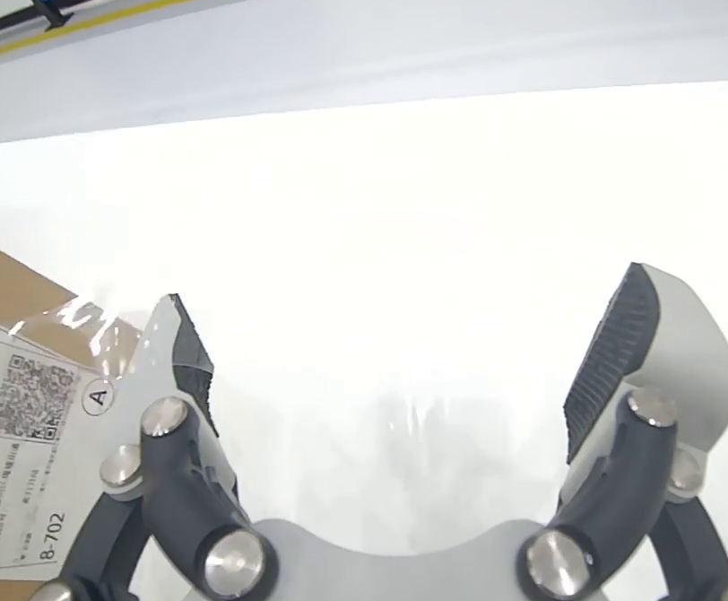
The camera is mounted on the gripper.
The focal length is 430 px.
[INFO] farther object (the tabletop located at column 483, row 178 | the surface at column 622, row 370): The tabletop located at column 483, row 178
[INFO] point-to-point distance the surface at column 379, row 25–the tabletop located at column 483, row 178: 149 cm
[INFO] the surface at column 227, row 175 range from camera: 31 cm
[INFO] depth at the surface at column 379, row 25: 143 cm
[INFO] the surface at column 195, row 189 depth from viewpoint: 31 cm
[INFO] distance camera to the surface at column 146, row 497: 8 cm
